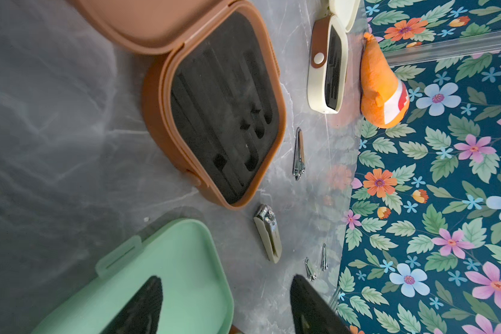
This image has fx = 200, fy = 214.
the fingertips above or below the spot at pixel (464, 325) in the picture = above
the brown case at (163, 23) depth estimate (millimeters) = 90
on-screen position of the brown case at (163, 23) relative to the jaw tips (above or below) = above
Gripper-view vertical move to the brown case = up
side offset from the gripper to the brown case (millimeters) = left: 30
